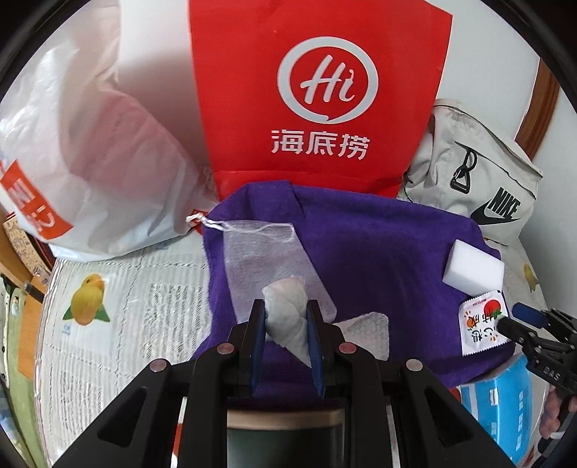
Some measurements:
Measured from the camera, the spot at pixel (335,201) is 24.0cm away.
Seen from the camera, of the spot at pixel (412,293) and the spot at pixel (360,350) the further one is the spot at pixel (412,293).
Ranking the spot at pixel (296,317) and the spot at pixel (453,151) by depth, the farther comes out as the spot at pixel (453,151).
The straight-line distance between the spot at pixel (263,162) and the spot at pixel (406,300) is 20.5cm.
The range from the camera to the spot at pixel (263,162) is 21.5cm.
